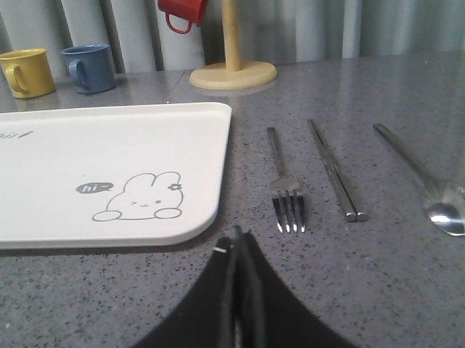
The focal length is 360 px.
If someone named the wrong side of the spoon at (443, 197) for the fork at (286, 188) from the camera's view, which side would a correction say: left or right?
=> left
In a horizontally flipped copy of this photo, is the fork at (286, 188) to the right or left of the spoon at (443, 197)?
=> right
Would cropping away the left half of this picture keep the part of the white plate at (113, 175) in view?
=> no
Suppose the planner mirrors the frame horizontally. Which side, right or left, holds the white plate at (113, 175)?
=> right
